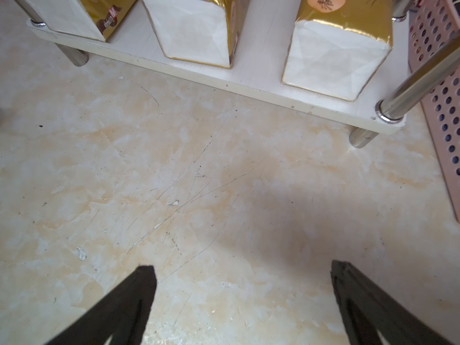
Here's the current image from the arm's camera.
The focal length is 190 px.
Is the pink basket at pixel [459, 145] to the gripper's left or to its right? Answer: Right.
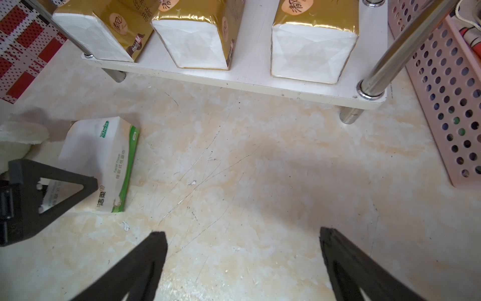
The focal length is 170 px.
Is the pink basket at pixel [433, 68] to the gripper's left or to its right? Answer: Right.
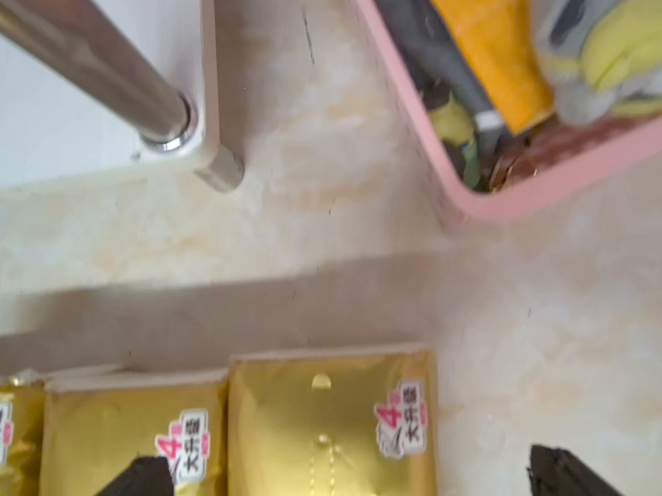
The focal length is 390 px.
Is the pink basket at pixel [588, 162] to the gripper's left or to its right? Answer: Right.
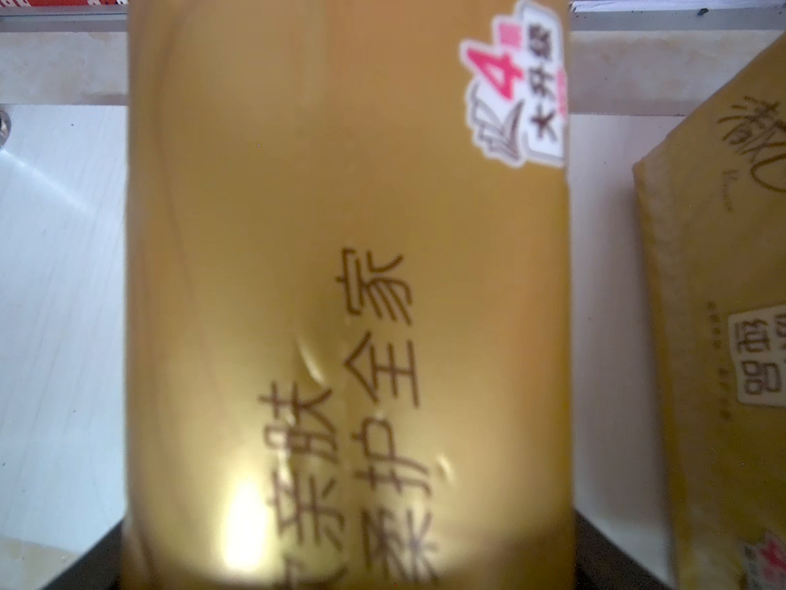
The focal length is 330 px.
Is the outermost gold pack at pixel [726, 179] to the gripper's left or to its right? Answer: Right.
